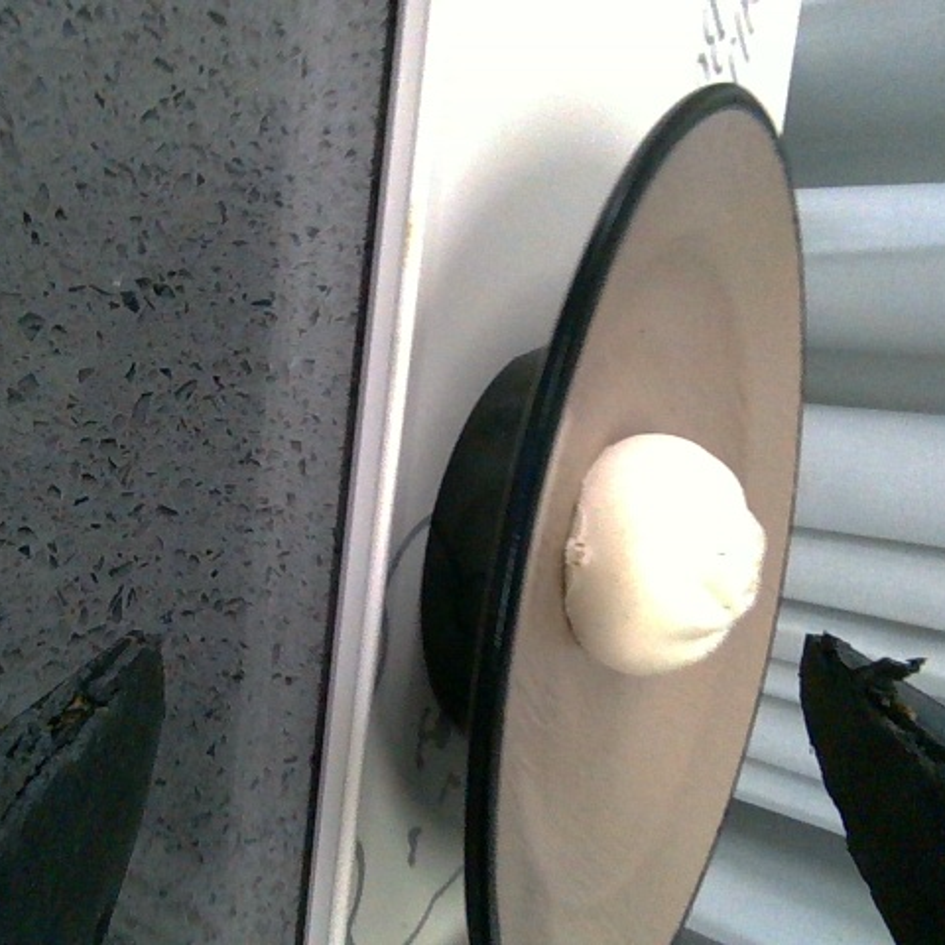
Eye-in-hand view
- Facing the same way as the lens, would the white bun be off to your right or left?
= right
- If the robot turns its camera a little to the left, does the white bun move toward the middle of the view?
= no
